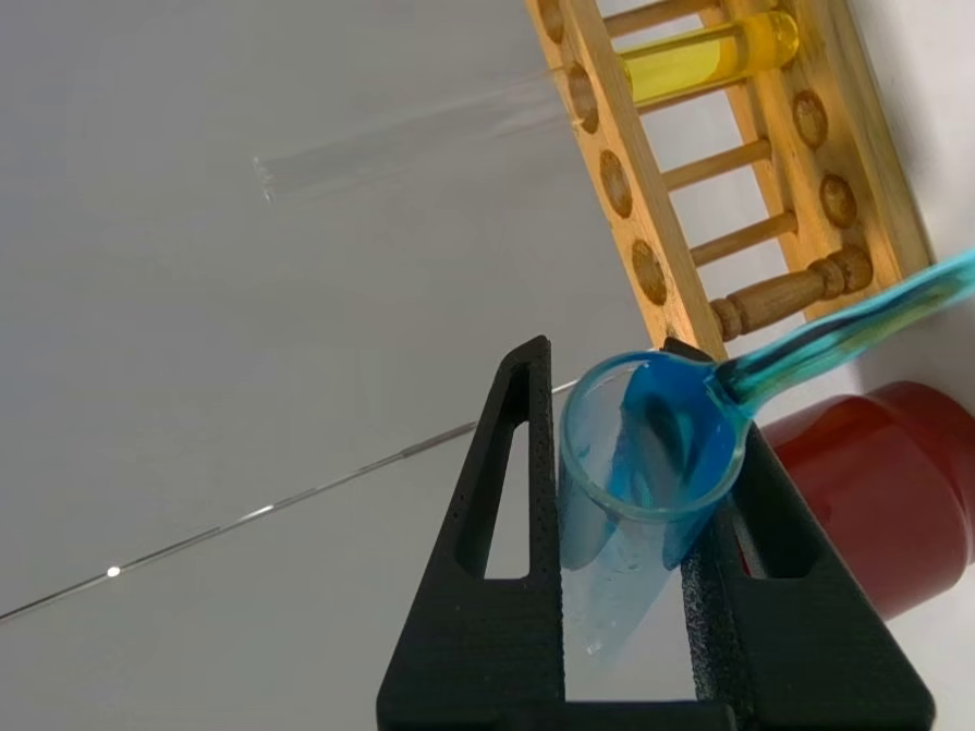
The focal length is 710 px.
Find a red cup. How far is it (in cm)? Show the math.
Location: (886, 453)
Endpoints: (850, 395), (962, 571)
Apparent size = √((962 - 850)² + (571 - 395)²) = 209 px
Actual size ≈ 6.8 cm
Depth = focal length × actual size / apparent size = 710 × 6.8 / 209 = 23.1 cm
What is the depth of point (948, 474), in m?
0.23
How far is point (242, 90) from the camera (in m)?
0.39
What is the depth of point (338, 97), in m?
0.40
